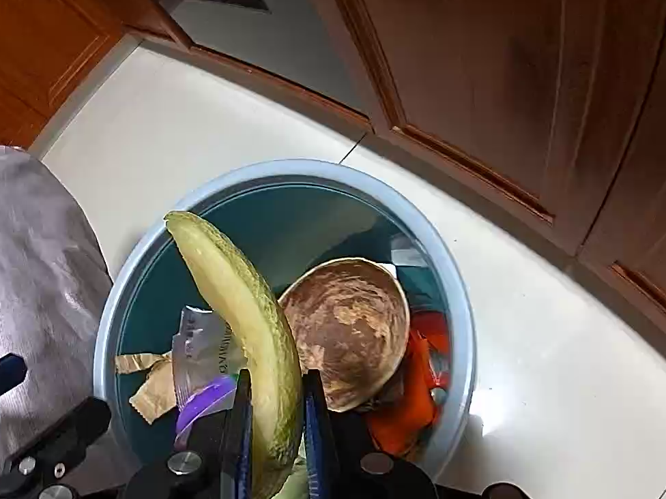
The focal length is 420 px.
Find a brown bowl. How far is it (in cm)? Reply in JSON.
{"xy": [346, 311], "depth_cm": 28.9}
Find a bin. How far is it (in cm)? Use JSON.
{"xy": [293, 216], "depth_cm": 28.7}
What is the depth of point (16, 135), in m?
1.194
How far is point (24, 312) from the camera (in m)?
0.288
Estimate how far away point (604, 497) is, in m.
0.397
